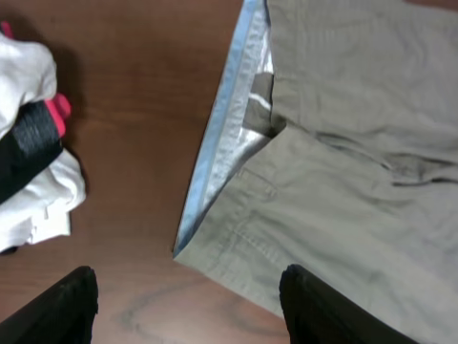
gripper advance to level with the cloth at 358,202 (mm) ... 264
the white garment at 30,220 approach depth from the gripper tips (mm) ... 184
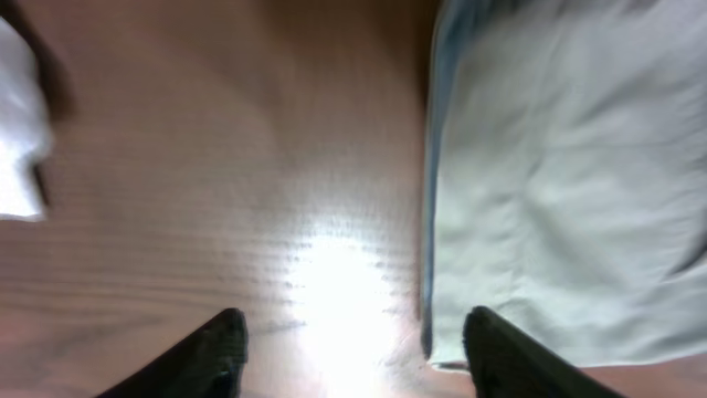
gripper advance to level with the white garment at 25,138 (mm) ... 52
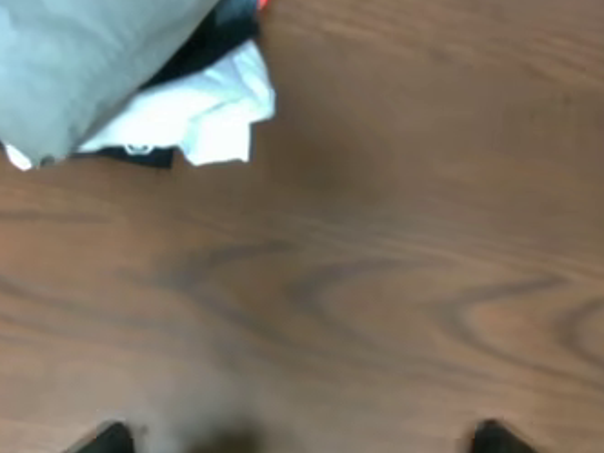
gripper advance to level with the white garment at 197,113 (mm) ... 345
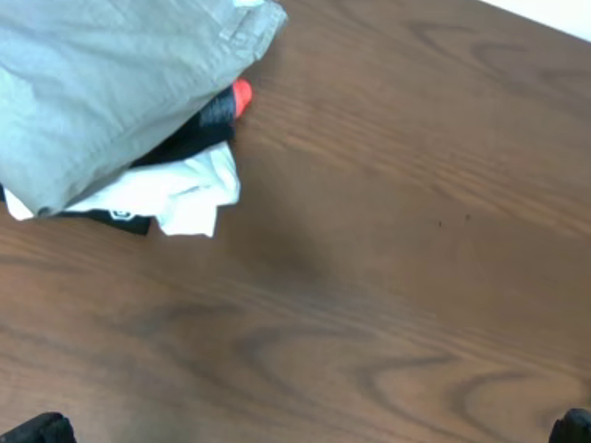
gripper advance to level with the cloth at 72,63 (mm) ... 285
